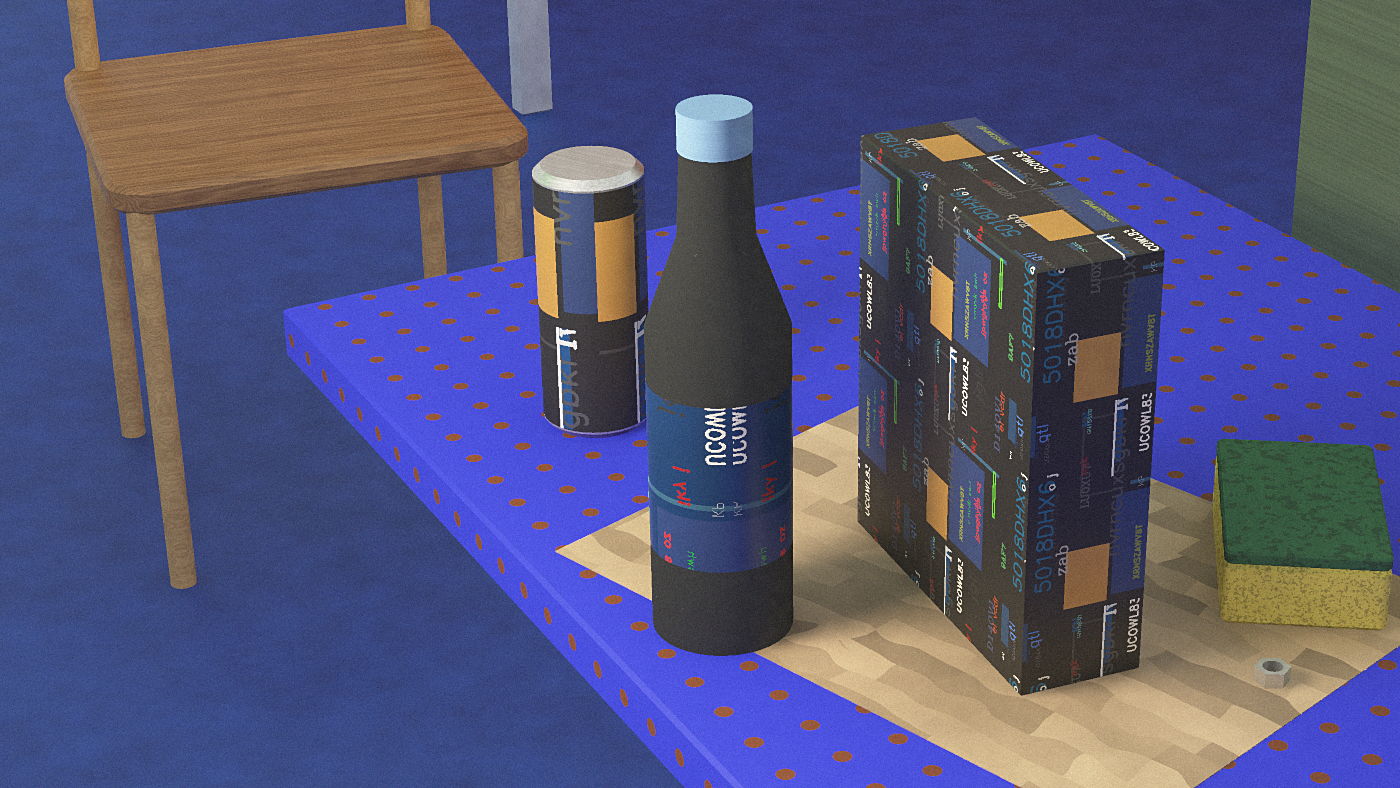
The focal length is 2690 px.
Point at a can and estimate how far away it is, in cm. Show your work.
Location: (591, 289)
Edges: (587, 146), (596, 437)
Size in pixels = √((596 − 587)² + (437 − 146)²) = 291 px
Real size ≈ 14.0 cm
Distance = focal length × real size / size in pixels = 2690 × 14.0 / 291 = 129.4 cm
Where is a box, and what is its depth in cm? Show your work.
Location: (1007, 398)
Edges: (1008, 682), (1012, 143)
Size in pixels = √((1012 − 1008)² + (682 − 143)²) = 539 px
Real size ≈ 22.3 cm
Distance = focal length × real size / size in pixels = 2690 × 22.3 / 539 = 111.3 cm
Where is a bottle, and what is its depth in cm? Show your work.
Location: (719, 404)
Edges: (713, 95), (724, 655)
Size in pixels = √((724 − 713)² + (655 − 95)²) = 560 px
Real size ≈ 23.6 cm
Distance = focal length × real size / size in pixels = 2690 × 23.6 / 560 = 113.4 cm
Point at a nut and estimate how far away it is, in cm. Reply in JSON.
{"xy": [1272, 673], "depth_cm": 108.7}
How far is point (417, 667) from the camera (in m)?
2.73
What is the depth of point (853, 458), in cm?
127.8
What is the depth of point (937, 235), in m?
1.08
